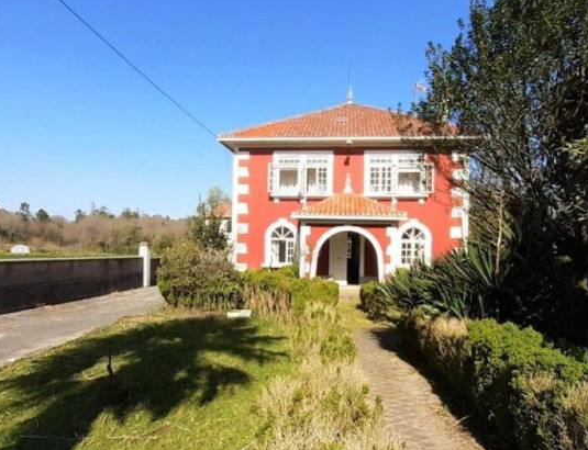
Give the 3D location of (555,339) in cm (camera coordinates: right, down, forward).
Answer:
(306, 134, 557)

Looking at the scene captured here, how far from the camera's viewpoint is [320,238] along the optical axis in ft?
58.5

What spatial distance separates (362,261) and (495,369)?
15.9m

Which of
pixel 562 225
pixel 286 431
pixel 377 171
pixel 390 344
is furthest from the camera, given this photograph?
pixel 377 171

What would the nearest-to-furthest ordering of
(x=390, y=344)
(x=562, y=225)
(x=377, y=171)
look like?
(x=562, y=225)
(x=390, y=344)
(x=377, y=171)

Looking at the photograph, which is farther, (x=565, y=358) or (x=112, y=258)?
(x=112, y=258)

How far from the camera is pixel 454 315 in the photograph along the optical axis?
7.79 m

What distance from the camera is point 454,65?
7641 millimetres

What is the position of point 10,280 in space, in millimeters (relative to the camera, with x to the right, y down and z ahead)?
(-7522, 1475, 13030)

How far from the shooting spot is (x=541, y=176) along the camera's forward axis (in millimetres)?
6701

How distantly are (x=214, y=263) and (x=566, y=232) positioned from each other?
7791 millimetres

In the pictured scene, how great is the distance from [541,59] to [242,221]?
48.9 feet

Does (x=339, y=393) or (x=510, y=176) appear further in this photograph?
(x=510, y=176)

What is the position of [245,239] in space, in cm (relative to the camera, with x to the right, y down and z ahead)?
(-198, 61, 1988)

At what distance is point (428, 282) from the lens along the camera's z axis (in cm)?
860

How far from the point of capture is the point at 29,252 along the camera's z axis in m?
32.4

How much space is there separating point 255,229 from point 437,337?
13.8 metres

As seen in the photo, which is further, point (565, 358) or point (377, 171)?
point (377, 171)

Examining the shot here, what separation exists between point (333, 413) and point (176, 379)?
2.52 metres

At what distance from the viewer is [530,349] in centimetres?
443

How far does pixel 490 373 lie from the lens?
4.75 m

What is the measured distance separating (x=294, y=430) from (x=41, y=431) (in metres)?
2.40

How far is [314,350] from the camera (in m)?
6.93
